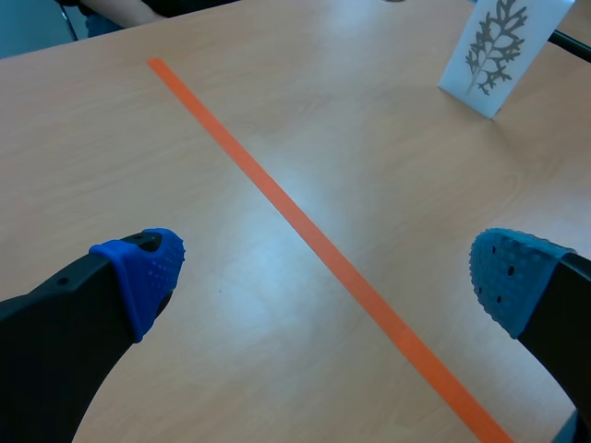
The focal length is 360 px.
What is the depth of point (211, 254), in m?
0.332
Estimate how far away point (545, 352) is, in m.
0.086
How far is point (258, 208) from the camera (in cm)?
36.7
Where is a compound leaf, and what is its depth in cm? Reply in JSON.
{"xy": [499, 51], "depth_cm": 43.1}
